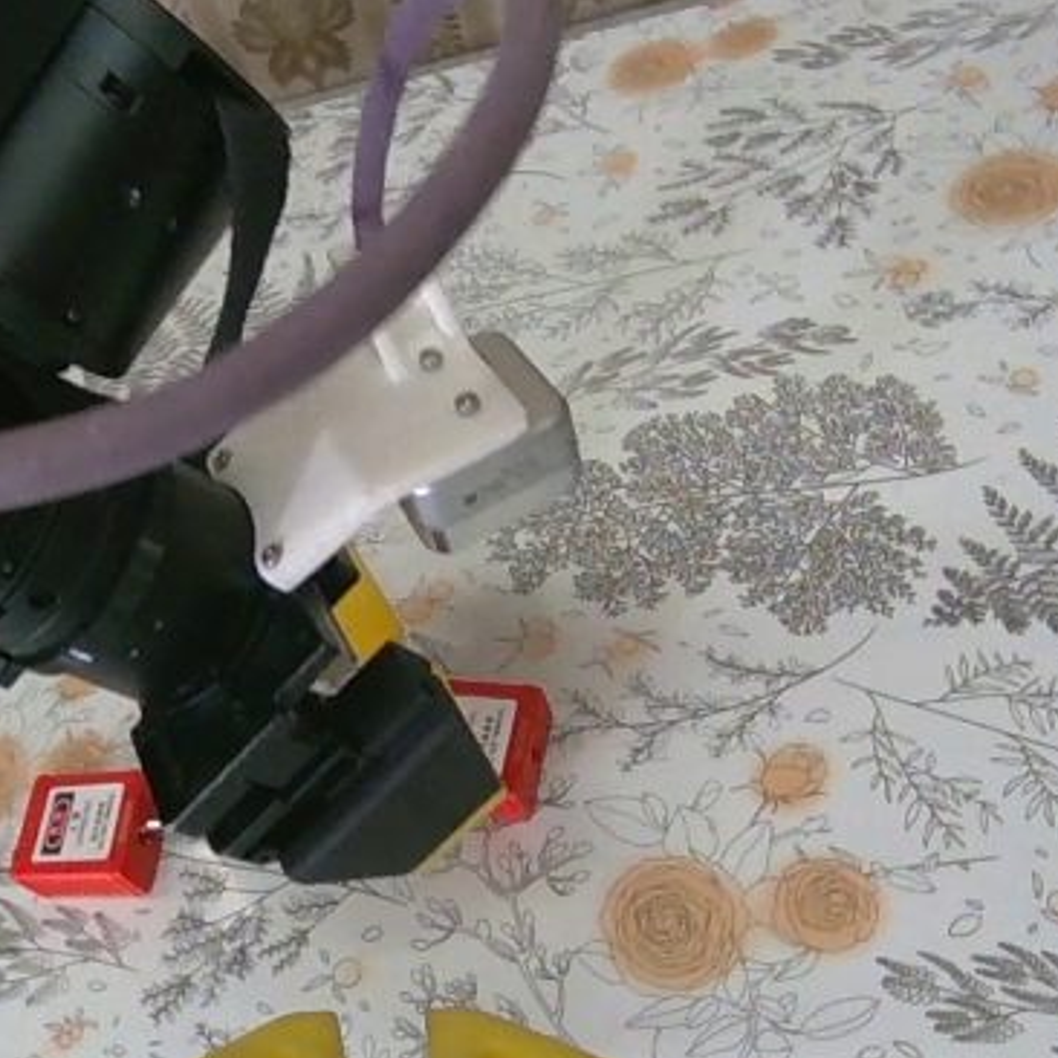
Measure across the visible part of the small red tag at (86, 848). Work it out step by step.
Physical size ≈ 4.0 cm
Opposite edges: (86, 776), (86, 894)
Size in pixels = 894 − 776 = 118 px
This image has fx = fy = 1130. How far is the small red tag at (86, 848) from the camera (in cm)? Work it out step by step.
Distance = focal length × physical size / size in pixels = 1130 × 4.0 / 118 = 38.3 cm
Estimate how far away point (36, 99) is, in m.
0.185
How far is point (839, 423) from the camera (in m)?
0.386
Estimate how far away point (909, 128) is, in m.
0.448
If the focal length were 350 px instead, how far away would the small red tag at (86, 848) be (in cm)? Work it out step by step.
Distance = focal length × physical size / size in pixels = 350 × 4.0 / 118 = 11.9 cm
